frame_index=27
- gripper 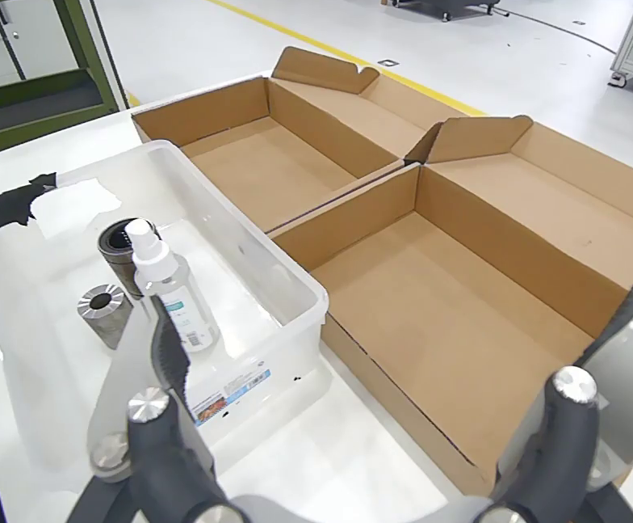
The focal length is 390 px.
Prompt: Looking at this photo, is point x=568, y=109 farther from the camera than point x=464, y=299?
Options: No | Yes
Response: Yes

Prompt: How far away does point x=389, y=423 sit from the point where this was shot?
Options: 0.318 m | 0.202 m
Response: 0.318 m

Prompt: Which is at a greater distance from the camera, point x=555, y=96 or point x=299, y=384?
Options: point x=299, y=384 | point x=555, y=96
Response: point x=555, y=96

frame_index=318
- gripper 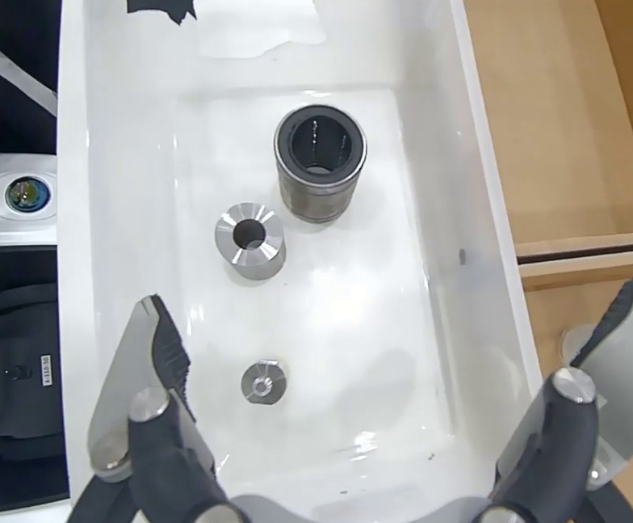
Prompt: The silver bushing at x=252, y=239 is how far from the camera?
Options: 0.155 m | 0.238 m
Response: 0.238 m

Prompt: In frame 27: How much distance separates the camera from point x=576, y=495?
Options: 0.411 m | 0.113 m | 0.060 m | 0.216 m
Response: 0.060 m

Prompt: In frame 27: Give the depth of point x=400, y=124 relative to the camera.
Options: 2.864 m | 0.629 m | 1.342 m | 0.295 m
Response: 0.629 m

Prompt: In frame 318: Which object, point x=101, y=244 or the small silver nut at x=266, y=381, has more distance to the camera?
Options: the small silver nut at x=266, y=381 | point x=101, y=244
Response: the small silver nut at x=266, y=381

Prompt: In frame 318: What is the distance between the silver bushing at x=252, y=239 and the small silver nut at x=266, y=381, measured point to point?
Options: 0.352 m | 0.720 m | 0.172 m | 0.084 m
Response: 0.084 m

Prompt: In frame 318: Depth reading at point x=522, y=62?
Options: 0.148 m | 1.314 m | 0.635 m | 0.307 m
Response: 0.307 m

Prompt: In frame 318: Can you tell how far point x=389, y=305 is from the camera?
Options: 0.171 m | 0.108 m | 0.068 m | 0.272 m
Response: 0.272 m

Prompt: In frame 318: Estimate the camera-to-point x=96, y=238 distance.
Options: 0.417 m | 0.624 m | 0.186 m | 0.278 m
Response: 0.186 m

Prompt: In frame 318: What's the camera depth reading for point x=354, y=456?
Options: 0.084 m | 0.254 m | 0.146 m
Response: 0.254 m

